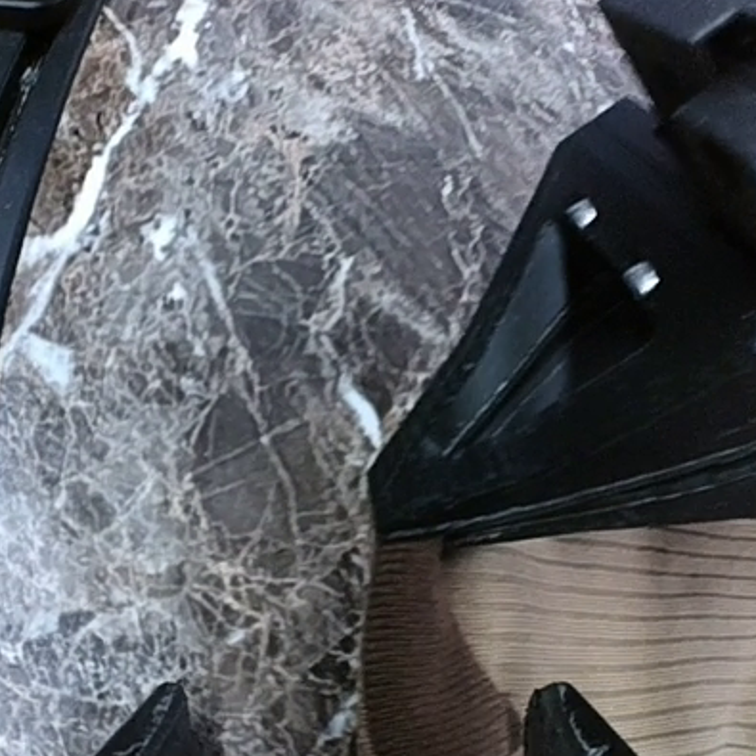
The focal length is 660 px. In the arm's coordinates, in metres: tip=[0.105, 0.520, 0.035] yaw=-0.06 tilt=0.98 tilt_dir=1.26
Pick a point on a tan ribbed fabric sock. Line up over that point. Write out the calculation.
Tan ribbed fabric sock: pixel (724, 642)
Spot straight below the gripper: (322, 716)
Gap right in the image ≈ 0.109 m
Gap up in the image ≈ 0.012 m
Image right, in the arm's axes = (cos(yaw), sin(yaw)) = (cos(-0.06), sin(-0.06)) = (0.998, -0.060)
Image up, in the arm's axes = (-sin(yaw), cos(yaw)) = (0.060, 0.998)
Move = gap right × image right + gap up × image up = 0.109 × (0.998, -0.060) + 0.012 × (0.060, 0.998) = (0.110, 0.005) m
Target = tip + move = (0.105, 0.520) + (0.110, 0.005) = (0.215, 0.525) m
Length of the move = √(0.110² + 0.005²) = 0.110 m
Already lined up (within 0.02 m)? 0.110 ≥ 0.02, so no
